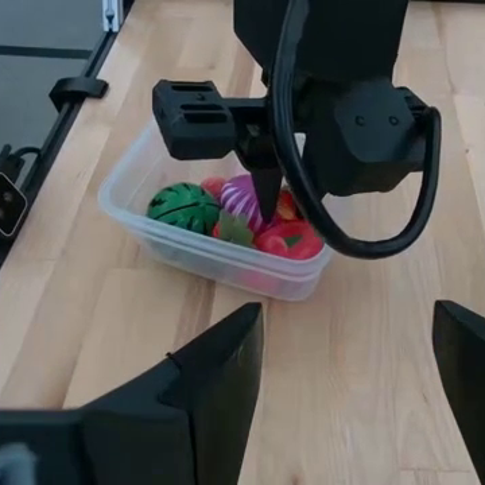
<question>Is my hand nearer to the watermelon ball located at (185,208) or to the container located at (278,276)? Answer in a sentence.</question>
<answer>Measured against the watermelon ball located at (185,208) and the container located at (278,276), the gripper tips sit closer to the container.</answer>
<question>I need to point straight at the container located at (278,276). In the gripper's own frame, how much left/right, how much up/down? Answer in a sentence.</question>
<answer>The gripper should go 2.8 cm to the left and 6.3 cm down.</answer>
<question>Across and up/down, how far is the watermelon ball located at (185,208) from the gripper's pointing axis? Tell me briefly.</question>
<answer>Move 9.9 cm to the left and 3.3 cm down.</answer>
